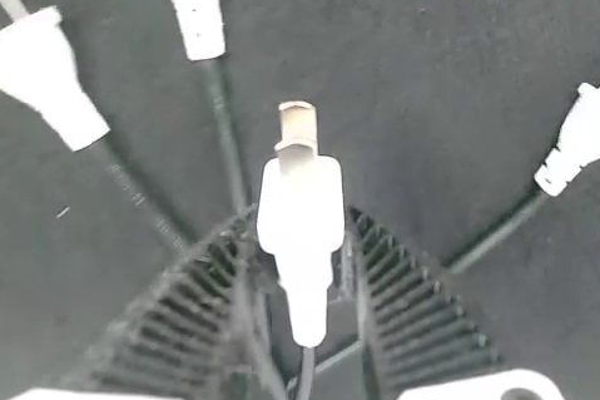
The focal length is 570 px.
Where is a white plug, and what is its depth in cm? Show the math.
Pixel: (292, 183)
Endpoints: (257, 225), (343, 225)
Span in pixels = 343 - 257 = 86 px
Real span ~ 1.8 cm
Depth = focal length * real span / span in pixels = 570 * 1.8 / 86 = 11.9 cm
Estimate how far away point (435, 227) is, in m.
0.207
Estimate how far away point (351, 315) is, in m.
0.211
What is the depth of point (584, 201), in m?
0.213
